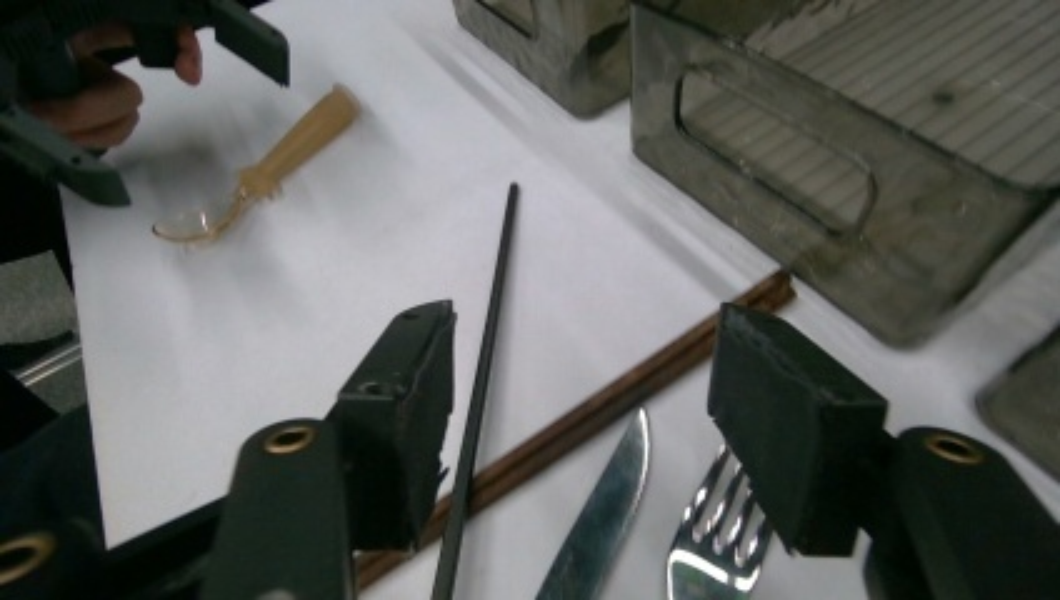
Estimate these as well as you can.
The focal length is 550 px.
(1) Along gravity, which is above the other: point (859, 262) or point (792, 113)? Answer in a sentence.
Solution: It's point (792, 113).
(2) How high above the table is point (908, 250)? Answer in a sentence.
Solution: It's 4.3 cm up.
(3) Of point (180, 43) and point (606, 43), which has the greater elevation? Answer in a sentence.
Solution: Point (180, 43) is higher.
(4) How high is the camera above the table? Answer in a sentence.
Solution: It's 18.2 cm up.
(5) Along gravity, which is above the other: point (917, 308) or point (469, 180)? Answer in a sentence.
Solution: It's point (917, 308).
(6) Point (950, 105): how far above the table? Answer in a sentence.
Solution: It's 0.0 cm up.
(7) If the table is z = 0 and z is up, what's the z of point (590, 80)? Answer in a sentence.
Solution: It's 2.3 cm up.
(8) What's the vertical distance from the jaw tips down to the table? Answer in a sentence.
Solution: I'd estimate 8.6 cm.
